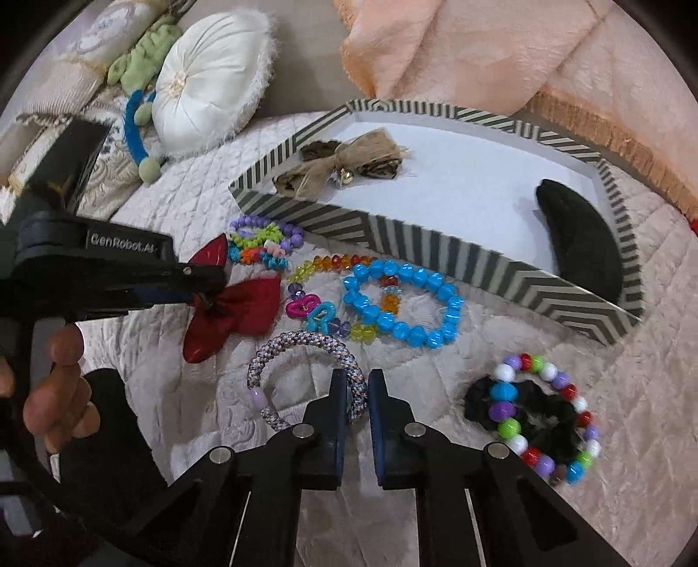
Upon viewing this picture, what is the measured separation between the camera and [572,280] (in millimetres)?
113

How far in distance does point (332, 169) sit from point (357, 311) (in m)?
0.14

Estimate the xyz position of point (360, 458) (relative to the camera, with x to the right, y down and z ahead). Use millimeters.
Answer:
(5, 71, 115)

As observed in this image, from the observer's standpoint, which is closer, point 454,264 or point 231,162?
point 454,264

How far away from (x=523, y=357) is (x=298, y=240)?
16.7 cm

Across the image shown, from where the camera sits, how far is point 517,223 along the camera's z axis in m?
0.17

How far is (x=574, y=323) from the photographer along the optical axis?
0.386ft

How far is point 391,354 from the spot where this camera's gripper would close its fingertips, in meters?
0.03

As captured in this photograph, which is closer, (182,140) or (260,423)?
(260,423)

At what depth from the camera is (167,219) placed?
29.7cm

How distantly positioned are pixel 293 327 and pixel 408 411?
9.3 centimetres

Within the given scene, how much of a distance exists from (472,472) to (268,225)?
203 mm

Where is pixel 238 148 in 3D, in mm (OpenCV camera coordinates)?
(-192, -275, 372)

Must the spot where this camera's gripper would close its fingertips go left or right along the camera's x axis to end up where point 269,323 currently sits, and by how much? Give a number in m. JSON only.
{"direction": "left", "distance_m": 0.051}

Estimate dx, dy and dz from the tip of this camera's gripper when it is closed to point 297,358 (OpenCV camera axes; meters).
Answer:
(-0.031, -0.009, 0.020)

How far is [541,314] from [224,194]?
13.56 inches

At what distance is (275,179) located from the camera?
0.654 ft

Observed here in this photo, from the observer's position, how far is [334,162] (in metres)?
0.21

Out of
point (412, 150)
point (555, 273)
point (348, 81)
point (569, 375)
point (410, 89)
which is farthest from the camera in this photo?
point (348, 81)

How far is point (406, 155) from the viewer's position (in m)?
0.24

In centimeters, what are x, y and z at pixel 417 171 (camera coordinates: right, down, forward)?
(6.1, -12.7, 22.1)

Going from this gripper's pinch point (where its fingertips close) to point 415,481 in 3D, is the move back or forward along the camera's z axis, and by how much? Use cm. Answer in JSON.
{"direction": "back", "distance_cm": 6.5}

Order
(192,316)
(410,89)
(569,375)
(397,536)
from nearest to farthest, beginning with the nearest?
(397,536)
(569,375)
(192,316)
(410,89)

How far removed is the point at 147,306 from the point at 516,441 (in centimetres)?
23.4

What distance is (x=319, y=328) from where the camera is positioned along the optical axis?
15.2 centimetres

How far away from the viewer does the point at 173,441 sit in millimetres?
135
